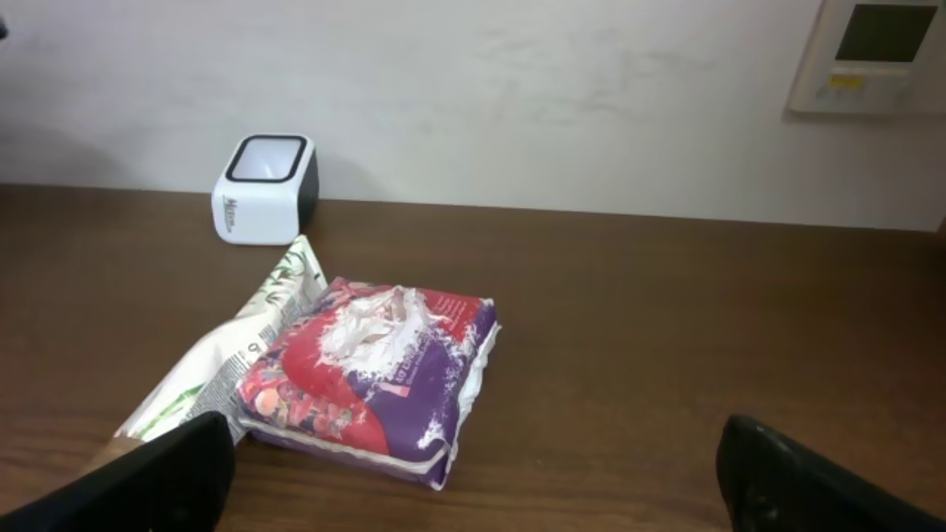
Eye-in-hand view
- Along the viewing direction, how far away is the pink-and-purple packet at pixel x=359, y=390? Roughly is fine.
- 0.26 meters
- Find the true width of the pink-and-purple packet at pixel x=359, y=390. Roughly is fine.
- 0.12 meters
